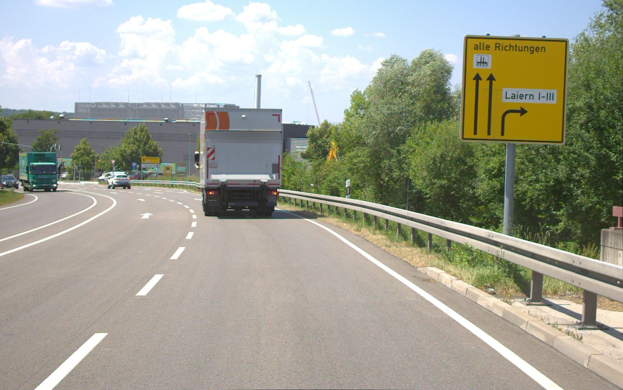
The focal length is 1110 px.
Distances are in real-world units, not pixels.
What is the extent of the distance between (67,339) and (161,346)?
980mm

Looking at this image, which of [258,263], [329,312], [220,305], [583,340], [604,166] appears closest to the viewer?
[583,340]

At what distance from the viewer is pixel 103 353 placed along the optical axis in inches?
368

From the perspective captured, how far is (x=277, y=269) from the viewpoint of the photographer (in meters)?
17.5

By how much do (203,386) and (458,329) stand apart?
3619 mm

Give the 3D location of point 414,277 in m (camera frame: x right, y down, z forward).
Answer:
(1.57, 1.27, 16.59)

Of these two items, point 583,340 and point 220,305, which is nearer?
point 583,340

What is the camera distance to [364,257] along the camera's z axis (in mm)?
19943

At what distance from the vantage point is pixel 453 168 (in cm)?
5847

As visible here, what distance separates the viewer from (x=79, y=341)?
394 inches

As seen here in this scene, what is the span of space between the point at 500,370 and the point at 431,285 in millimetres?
6560

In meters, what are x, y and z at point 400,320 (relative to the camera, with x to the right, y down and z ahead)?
(0.94, 1.33, 11.54)

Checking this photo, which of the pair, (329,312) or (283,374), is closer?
(283,374)

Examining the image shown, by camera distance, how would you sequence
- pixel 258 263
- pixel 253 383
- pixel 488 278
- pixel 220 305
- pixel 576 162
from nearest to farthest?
pixel 253 383 → pixel 220 305 → pixel 488 278 → pixel 258 263 → pixel 576 162

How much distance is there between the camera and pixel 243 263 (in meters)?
18.7

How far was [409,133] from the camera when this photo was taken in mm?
68218

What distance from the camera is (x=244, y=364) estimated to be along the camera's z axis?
9.00m

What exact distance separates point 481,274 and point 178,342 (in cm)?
577

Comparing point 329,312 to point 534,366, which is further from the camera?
point 329,312

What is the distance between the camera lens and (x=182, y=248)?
22.2 meters

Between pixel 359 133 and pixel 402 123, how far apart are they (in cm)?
347

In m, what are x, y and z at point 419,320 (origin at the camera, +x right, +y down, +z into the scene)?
(1.16, 1.35, 11.66)

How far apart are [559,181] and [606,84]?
3784 millimetres
